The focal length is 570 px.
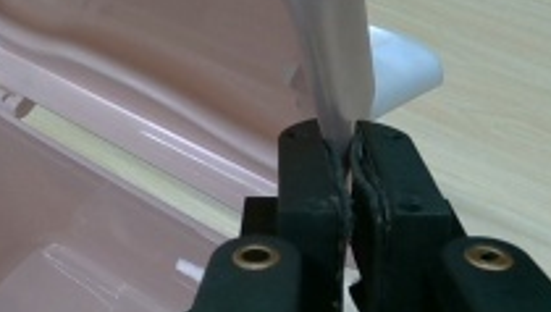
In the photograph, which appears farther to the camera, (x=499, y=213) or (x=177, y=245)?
(x=499, y=213)

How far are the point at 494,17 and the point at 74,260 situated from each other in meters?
0.364

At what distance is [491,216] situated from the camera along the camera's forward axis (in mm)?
345

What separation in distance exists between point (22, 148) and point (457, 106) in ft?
0.931

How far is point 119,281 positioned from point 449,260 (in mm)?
292

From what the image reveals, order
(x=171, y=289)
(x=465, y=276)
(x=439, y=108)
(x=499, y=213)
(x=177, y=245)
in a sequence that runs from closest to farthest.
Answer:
(x=465, y=276) → (x=177, y=245) → (x=171, y=289) → (x=499, y=213) → (x=439, y=108)

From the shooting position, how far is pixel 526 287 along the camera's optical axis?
2.56 inches

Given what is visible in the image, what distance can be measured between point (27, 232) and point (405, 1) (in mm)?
340

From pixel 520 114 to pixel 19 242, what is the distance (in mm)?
335

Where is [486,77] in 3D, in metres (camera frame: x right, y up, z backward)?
(0.157, 0.059, -0.417)

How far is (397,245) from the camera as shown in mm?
77

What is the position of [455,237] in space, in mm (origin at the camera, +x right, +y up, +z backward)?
(24, -11, -76)

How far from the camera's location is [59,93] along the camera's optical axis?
236 millimetres

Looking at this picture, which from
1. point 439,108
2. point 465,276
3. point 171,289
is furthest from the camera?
point 439,108

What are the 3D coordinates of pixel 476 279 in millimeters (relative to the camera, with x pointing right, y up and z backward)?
(23, -14, -67)

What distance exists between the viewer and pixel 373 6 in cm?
47.5

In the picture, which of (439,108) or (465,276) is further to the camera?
(439,108)

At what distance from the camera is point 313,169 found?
0.091 meters

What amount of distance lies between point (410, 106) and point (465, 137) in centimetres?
4.5

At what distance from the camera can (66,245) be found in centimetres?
35.0

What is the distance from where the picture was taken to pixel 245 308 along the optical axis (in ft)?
0.206

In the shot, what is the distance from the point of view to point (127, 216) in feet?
0.830
